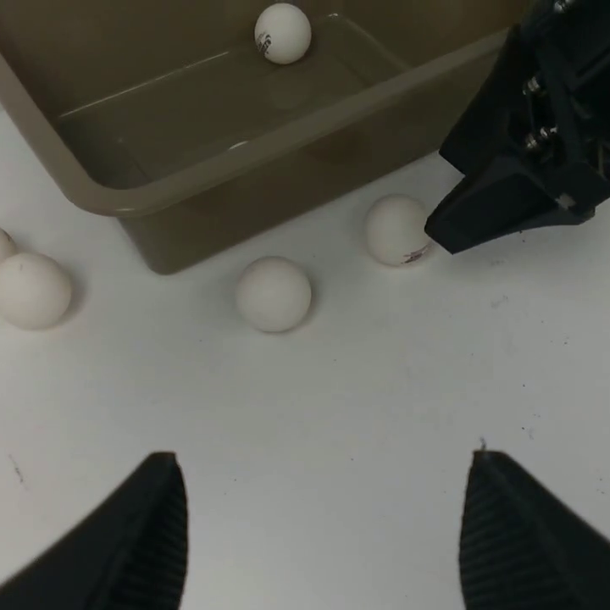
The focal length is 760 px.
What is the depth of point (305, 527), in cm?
34.7
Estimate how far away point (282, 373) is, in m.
0.397
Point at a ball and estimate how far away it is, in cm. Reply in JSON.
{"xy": [272, 286], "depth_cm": 38.4}
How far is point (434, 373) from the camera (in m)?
0.398
